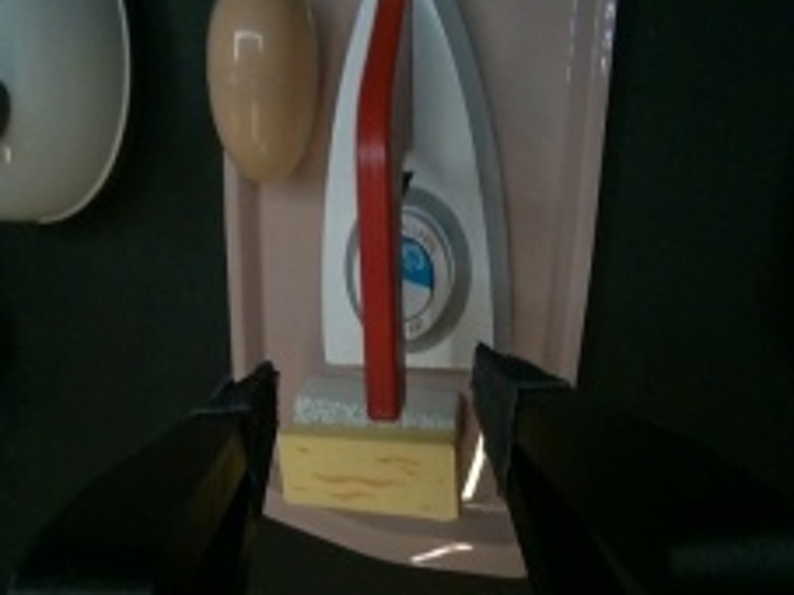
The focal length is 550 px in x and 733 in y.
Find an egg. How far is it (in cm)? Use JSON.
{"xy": [264, 64], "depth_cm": 19.5}
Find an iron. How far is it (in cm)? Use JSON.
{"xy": [390, 204], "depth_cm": 15.2}
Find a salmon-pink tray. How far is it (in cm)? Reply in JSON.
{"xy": [564, 82], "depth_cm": 20.1}
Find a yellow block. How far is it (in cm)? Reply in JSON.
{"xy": [376, 470], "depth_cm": 22.2}
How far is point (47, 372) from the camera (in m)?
0.308
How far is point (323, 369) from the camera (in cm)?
25.3
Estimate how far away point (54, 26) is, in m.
0.212
